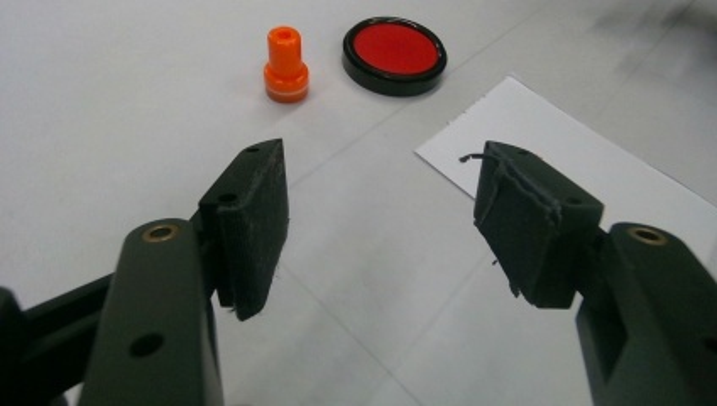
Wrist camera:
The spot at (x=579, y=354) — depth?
Approximately 154 millimeters.
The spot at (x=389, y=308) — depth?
Approximately 155 millimeters.
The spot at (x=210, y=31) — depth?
Approximately 243 millimeters.
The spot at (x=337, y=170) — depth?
Approximately 192 millimeters.
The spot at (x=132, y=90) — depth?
Approximately 206 millimeters.
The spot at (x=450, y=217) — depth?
Approximately 184 millimeters.
